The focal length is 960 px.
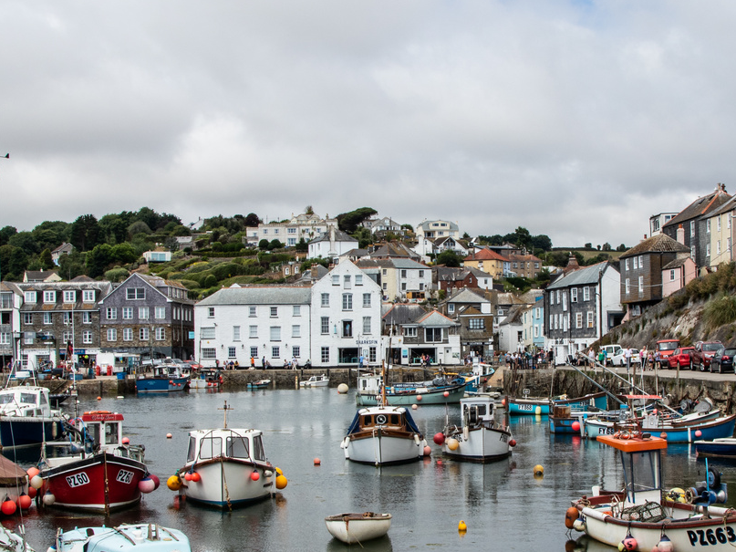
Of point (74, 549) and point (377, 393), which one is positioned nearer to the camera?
point (74, 549)

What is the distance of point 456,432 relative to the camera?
42481 mm

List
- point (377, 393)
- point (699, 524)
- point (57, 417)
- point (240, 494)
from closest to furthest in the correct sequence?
point (699, 524) < point (240, 494) < point (57, 417) < point (377, 393)

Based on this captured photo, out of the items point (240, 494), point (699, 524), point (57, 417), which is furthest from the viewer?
point (57, 417)

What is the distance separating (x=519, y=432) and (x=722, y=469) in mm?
20180

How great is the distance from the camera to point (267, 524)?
28.3m

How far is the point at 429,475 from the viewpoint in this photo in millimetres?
37174

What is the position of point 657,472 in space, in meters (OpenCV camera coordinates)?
(7.05, 4.79, 22.60)

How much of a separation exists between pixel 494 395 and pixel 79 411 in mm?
28683

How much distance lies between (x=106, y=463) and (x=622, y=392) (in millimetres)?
34558

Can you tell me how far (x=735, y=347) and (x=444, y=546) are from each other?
38.2 meters

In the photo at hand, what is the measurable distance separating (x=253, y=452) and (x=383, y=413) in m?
9.40

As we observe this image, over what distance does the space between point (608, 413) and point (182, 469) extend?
24121mm

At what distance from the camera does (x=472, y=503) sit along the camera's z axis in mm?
30616

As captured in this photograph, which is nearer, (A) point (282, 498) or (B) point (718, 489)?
(B) point (718, 489)

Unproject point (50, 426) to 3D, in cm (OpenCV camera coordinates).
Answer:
(-1624, 784, 5130)

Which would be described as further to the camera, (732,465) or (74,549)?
(732,465)

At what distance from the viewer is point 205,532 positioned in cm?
2719

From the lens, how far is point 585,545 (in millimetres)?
22910

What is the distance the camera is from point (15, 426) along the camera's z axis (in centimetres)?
4952

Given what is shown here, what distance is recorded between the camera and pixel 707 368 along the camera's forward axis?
51.8 m

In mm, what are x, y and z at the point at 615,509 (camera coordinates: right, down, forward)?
(5879, 5568, 22130)

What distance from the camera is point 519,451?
1747 inches
